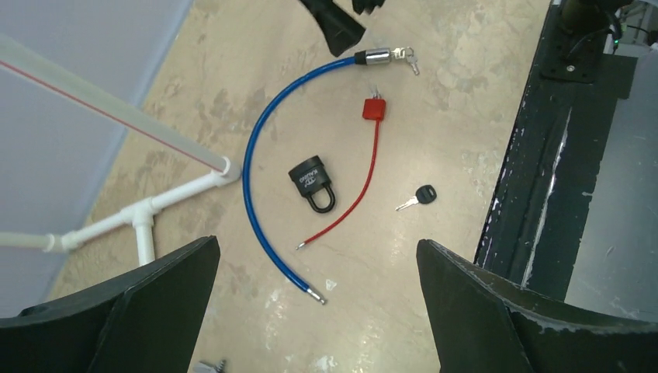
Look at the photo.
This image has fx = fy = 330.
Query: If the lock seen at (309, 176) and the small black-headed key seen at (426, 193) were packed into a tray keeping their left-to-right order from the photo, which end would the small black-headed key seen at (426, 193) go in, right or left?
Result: right
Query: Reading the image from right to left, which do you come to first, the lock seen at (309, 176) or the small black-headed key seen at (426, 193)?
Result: the small black-headed key
